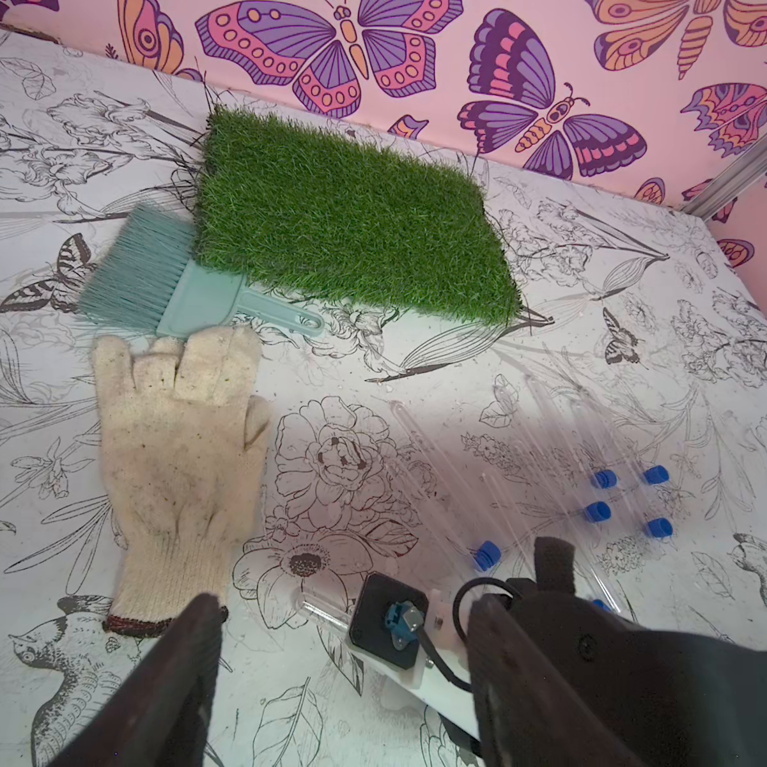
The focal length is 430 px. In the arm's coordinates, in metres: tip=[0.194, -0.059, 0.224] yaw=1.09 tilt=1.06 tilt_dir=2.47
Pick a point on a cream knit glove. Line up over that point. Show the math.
Cream knit glove: pixel (183, 422)
Where the gripper would land: (240, 649)
Offset right in the picture ~ -0.059 m
Offset up in the picture ~ 0.133 m
Picture right, in the arm's axes = (cos(yaw), sin(yaw)) = (cos(1.09), sin(1.09)) = (0.462, 0.887)
Picture up, in the arm's axes = (-sin(yaw), cos(yaw)) = (-0.887, 0.462)
Move = offset right * picture right + offset up * picture up = -0.059 * (0.462, 0.887) + 0.133 * (-0.887, 0.462) = (-0.145, 0.009) m
New position = tip + move = (0.194, -0.059) + (-0.145, 0.009) = (0.049, -0.050) m
Length of the move = sqrt((-0.145)**2 + 0.009**2) = 0.145 m
Lined up before the move (within 0.02 m)? 0.145 >= 0.02, so no
